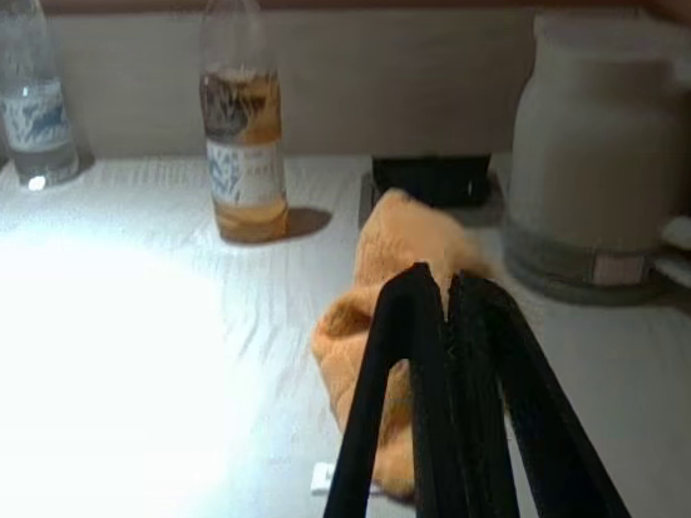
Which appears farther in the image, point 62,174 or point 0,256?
point 62,174

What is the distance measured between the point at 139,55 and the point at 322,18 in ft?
0.625

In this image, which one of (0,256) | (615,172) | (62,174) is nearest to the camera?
(615,172)

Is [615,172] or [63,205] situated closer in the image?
[615,172]

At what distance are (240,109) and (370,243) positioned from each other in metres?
0.179

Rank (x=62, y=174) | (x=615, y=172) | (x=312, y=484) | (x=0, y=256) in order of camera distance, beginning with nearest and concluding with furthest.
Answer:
1. (x=312, y=484)
2. (x=615, y=172)
3. (x=0, y=256)
4. (x=62, y=174)

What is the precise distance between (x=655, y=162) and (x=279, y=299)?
29.6 cm

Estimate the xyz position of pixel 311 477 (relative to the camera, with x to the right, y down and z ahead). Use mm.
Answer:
(-21, 129, 472)

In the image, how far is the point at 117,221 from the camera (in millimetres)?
778

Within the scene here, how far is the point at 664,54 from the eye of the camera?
53.0cm

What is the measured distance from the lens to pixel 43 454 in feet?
1.634

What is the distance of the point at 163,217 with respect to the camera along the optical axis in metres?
0.779

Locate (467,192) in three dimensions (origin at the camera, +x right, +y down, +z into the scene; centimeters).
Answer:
(11.4, -6.1, 76.9)

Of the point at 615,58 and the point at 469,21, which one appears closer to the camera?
the point at 615,58

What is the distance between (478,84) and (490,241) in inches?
8.29

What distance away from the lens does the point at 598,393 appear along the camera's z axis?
1.716 feet

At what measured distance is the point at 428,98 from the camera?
2.786 feet

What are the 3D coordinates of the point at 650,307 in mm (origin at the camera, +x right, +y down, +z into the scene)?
(229, 37, 601)

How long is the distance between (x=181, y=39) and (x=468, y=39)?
0.286m

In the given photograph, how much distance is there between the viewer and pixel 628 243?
0.580 m

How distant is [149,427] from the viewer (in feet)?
1.693

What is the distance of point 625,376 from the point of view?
0.534m

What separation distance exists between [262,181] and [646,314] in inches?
12.91
